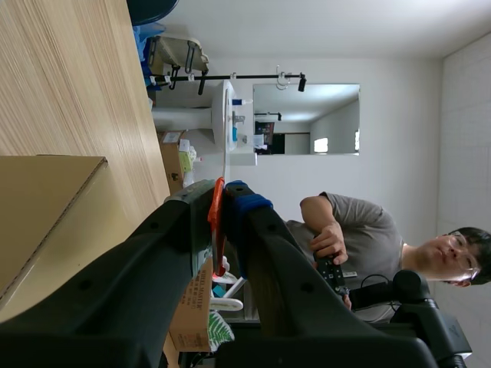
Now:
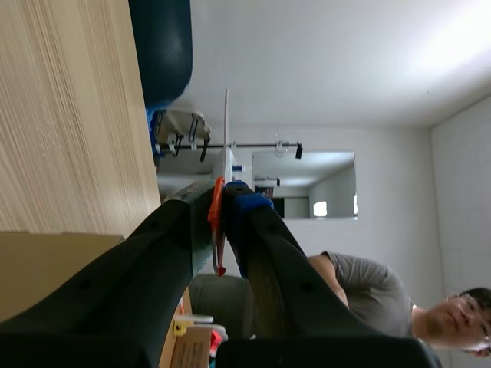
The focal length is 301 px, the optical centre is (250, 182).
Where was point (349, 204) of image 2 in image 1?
[351, 140]
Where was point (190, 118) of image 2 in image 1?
[186, 46]
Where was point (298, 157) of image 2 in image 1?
[300, 90]
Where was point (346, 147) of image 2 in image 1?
[351, 79]
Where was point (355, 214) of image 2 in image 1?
[356, 150]
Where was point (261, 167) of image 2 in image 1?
[262, 101]
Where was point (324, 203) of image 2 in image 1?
[325, 139]
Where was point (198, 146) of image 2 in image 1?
[195, 78]
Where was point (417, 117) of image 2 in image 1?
[431, 46]
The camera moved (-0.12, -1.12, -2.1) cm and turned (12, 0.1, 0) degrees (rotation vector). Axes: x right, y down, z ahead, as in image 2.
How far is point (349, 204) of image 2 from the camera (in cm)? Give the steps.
In image 1: (351, 140)
Lens distortion: small
Without the rotation = (351, 140) rotated by (-12, -0.1, 0) degrees = (350, 203)
Shift in x = 350 - 349 = 1 px, too small to triangulate
Estimated depth ≈ 254.7 cm
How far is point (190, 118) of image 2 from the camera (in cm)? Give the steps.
In image 1: (186, 46)
Lens distortion: small
Without the rotation = (186, 46) rotated by (-12, -0.1, 0) degrees = (190, 116)
Shift in y = 116 - 118 = -2 px, too small to triangulate
Estimated depth ≈ 205.8 cm
